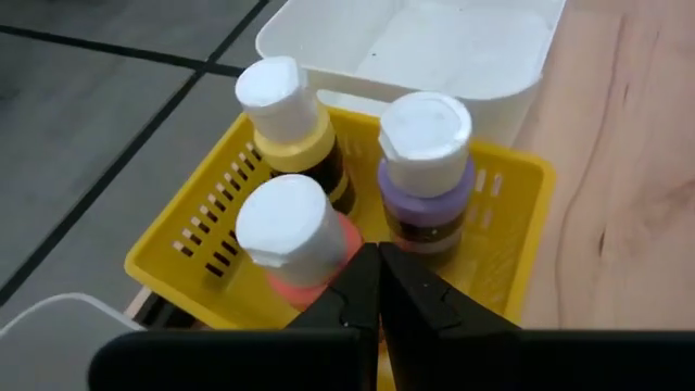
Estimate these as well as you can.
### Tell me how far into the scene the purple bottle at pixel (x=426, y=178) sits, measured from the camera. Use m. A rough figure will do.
0.10 meters.

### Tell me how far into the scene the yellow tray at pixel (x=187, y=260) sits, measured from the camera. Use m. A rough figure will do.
0.17 meters.

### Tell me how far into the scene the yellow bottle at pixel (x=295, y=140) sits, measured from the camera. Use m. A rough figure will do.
0.14 meters.

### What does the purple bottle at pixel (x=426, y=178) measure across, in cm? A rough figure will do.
3 centimeters.

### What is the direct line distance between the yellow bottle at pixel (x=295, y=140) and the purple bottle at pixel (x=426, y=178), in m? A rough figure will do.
0.06 meters.

